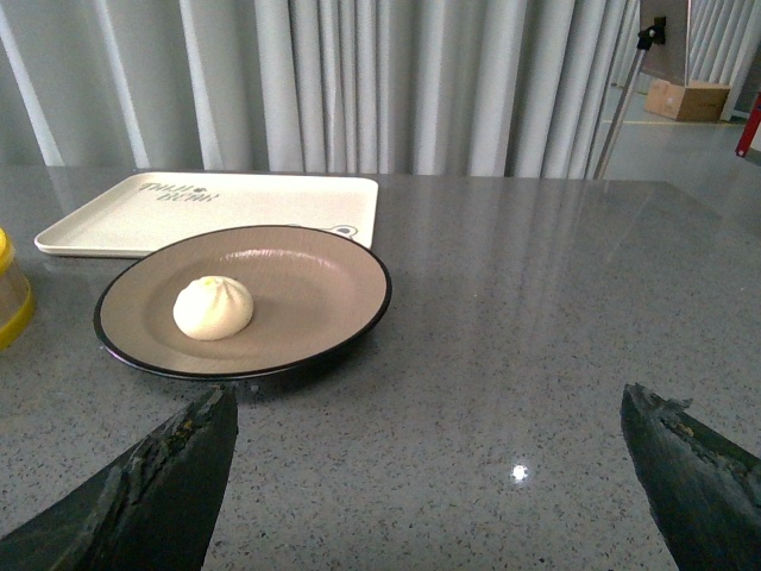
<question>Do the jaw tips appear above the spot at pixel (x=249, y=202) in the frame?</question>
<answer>No.</answer>
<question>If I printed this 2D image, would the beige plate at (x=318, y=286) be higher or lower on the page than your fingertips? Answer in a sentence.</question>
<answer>The beige plate at (x=318, y=286) is higher in the 2D image.</answer>
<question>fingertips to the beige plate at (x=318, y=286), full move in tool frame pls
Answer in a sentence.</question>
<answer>The gripper should go 6.5 cm to the left, 13.9 cm down and 29.4 cm forward.</answer>
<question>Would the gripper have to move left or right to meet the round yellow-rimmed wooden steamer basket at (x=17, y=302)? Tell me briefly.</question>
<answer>From what I can see, left.</answer>
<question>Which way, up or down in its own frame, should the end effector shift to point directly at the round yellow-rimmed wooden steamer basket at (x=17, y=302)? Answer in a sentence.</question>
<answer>Go down.</answer>
